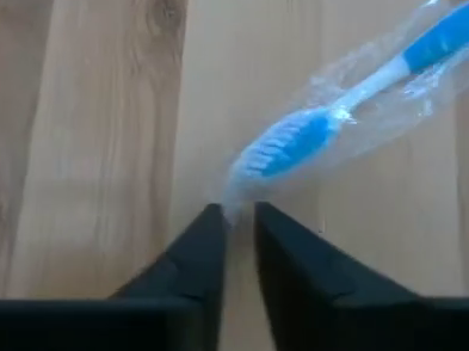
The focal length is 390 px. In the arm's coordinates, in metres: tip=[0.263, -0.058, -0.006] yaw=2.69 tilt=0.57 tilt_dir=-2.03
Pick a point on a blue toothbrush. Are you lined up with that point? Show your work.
Blue toothbrush: at (395, 78)
Spot straight below the gripper: (240, 214)
Offset right in the picture ≈ 0.051 m
Offset up in the picture ≈ 0.044 m
Picture right, in the arm's axes = (cos(yaw), sin(yaw)) = (cos(2.69), sin(2.69)) = (-0.900, 0.436)
Picture up, in the arm's axes = (-sin(yaw), cos(yaw)) = (-0.436, -0.900)
Move = offset right × picture right + offset up × picture up = 0.051 × (-0.900, 0.436) + 0.044 × (-0.436, -0.900) = (-0.065, -0.017) m
Target = tip + move = (0.263, -0.058) + (-0.065, -0.017) = (0.198, -0.075) m
Distance to move = √((-0.065)² + (-0.017)²) = 0.067 m
Lined up (within 0.02 m)? 0.067 ≥ 0.02, so no
